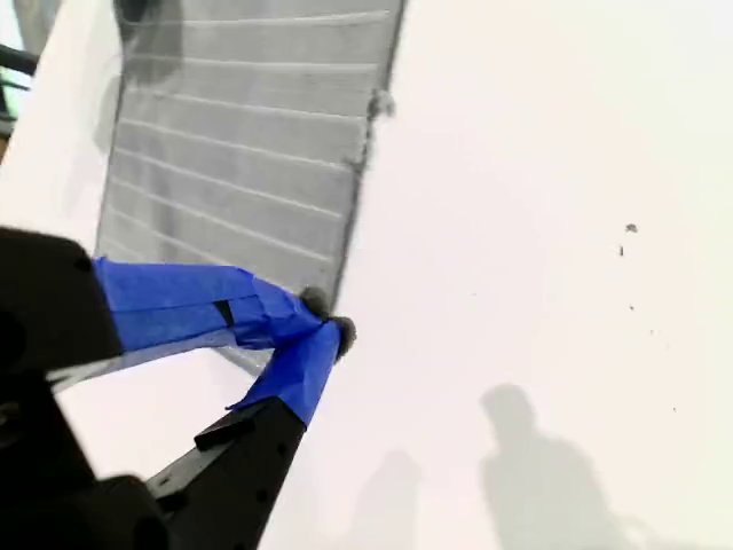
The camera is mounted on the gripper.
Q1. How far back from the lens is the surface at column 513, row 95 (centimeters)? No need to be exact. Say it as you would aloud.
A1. Twenty-three centimetres.

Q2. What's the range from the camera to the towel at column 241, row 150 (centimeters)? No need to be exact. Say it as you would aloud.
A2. Thirty-six centimetres.

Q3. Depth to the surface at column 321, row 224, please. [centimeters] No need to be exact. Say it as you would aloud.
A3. Thirty centimetres.

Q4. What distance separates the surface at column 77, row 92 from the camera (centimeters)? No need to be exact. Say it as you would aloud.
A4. Fifty-seven centimetres.

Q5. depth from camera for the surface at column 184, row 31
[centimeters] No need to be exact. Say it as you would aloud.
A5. Forty-three centimetres.

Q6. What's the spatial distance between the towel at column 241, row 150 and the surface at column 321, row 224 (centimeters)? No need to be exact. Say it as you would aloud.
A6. Ten centimetres.

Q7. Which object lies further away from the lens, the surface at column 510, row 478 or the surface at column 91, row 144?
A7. The surface at column 91, row 144.

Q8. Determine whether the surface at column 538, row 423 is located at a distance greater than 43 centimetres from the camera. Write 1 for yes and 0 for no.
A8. 0

